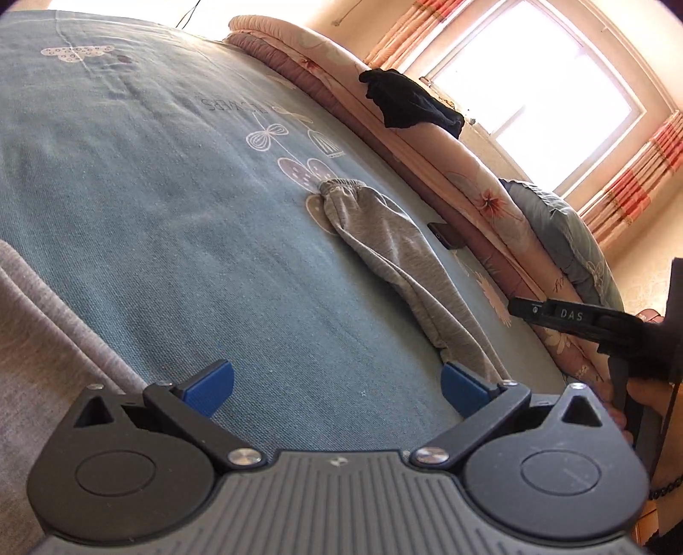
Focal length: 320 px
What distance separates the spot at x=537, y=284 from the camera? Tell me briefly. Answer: Depth: 0.80 metres.
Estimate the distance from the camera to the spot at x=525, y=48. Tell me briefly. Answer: Estimated at 1.60 metres.
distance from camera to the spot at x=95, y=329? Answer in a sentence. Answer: The depth is 0.12 metres.
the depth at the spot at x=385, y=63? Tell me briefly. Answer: Close to 1.86 metres.
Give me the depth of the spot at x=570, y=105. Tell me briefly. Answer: Around 1.65 metres.
